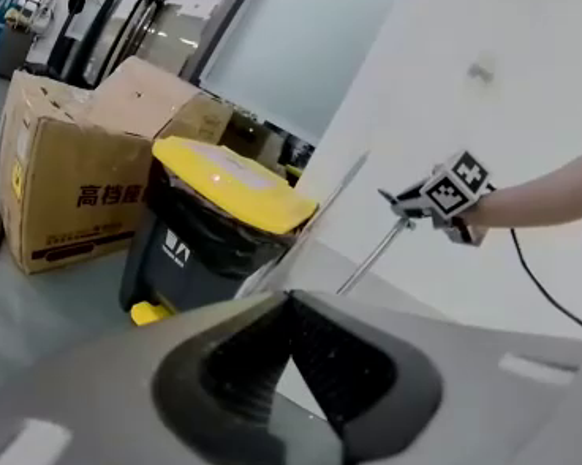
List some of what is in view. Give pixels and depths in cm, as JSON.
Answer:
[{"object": "cardboard box", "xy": [79, 171], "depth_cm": 48.7}]

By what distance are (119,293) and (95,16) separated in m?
2.377

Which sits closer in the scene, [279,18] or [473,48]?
[473,48]

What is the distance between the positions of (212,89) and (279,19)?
1.765 feet

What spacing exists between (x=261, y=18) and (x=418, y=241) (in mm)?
1340

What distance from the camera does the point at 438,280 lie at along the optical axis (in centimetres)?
70.7

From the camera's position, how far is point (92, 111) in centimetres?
51.7

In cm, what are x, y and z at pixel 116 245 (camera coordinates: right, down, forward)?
(-63.9, 7.4, 77.5)

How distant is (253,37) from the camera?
1007 mm

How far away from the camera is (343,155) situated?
704mm

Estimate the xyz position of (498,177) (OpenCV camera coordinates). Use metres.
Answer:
(0.643, -0.137, 0.594)

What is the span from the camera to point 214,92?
3.725 ft

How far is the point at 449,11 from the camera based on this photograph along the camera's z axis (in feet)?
1.654

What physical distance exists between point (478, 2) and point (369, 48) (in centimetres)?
51.5

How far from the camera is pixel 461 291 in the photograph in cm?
69.2

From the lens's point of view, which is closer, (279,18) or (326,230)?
(326,230)

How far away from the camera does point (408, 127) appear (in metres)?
0.637

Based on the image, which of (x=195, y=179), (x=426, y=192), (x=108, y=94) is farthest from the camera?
(x=108, y=94)
